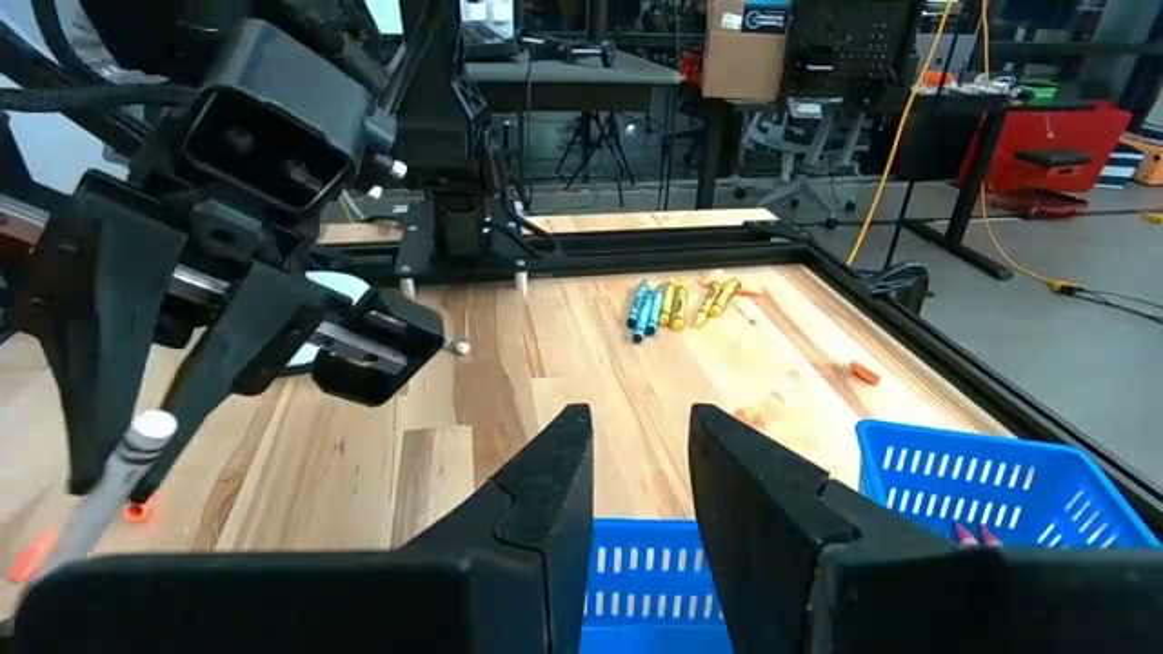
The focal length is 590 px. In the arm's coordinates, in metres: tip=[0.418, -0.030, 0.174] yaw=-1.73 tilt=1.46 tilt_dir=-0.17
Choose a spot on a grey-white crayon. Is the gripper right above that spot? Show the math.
Grey-white crayon: pixel (139, 447)
Going straight down, the gripper lands: below the picture
Offset right in the picture ≈ -0.129 m
Offset up in the picture ≈ 0.034 m
Picture right, in the arm's axes = (cos(yaw), sin(yaw)) = (cos(-1.73), sin(-1.73)) = (-0.159, -0.987)
Picture up, in the arm's axes = (-sin(yaw), cos(yaw)) = (0.987, -0.159)
Move = offset right × picture right + offset up × picture up = -0.129 × (-0.159, -0.987) + 0.034 × (0.987, -0.159) = (0.054, 0.122) m
Target = tip + move = (0.418, -0.030) + (0.054, 0.122) = (0.472, 0.092) m
Length of the move = √(0.054² + 0.122²) = 0.133 m
Lined up (within 0.02 m)? 0.133 ≥ 0.02, so no
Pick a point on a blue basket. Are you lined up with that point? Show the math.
Blue basket: pixel (1023, 487)
Going straight down, the gripper lands: below the picture
Offset right in the picture ≈ 0.216 m
Offset up in the picture ≈ 0.142 m
Picture right, in the arm's axes = (cos(yaw), sin(yaw)) = (cos(-1.73), sin(-1.73)) = (-0.159, -0.987)
Picture up, in the arm's axes = (-sin(yaw), cos(yaw)) = (0.987, -0.159)
Move = offset right × picture right + offset up × picture up = 0.216 × (-0.159, -0.987) + 0.142 × (0.987, -0.159) = (0.106, -0.236) m
Target = tip + move = (0.418, -0.030) + (0.106, -0.236) = (0.524, -0.266) m
Length of the move = √(0.106² + (-0.236)²) = 0.259 m
Lined up (within 0.02 m)? 0.259 ≥ 0.02, so no
